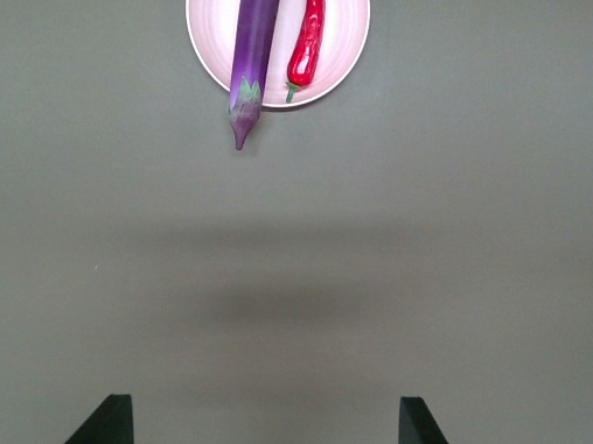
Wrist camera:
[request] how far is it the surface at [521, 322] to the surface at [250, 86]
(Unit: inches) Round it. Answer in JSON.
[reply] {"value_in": 18}
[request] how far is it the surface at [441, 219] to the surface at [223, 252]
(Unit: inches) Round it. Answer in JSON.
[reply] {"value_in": 11}
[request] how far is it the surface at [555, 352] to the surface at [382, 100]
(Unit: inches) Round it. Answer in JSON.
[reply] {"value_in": 16}
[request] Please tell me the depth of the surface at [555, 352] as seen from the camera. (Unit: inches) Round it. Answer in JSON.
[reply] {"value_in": 23}
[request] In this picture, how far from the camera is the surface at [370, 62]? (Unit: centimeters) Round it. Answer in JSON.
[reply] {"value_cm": 52}
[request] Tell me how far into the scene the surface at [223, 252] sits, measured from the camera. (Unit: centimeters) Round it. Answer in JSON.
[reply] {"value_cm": 55}
